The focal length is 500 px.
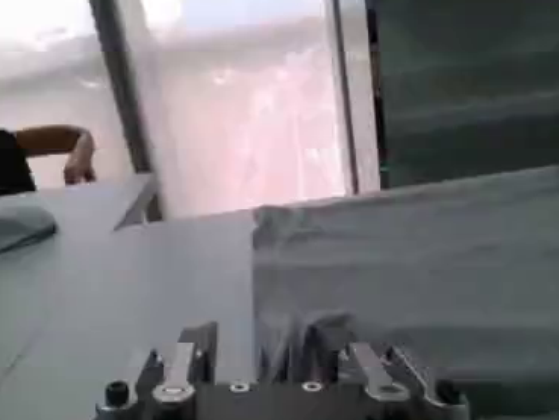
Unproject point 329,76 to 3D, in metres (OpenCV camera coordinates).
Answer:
(0.147, -0.403, 1.534)

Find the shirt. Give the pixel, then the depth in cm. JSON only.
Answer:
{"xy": [477, 279], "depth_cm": 34.4}

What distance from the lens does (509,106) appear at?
977mm

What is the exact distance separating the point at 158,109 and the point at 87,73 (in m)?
0.262

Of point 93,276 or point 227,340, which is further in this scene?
point 93,276

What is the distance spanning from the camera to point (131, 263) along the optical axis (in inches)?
17.73

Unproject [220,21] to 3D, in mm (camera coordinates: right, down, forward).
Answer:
(-181, -566, 1498)

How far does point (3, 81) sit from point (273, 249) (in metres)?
1.565

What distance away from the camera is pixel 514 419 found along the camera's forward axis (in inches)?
9.34

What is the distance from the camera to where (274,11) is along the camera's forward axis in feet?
4.844

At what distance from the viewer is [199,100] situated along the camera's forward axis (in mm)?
1597

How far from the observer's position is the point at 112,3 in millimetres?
1495

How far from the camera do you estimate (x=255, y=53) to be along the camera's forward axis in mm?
1529

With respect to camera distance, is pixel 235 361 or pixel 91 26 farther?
pixel 91 26

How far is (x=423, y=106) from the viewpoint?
41.26 inches

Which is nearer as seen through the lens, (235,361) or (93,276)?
(235,361)

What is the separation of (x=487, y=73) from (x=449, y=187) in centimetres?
83.3

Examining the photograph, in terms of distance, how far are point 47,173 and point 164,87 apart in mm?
524
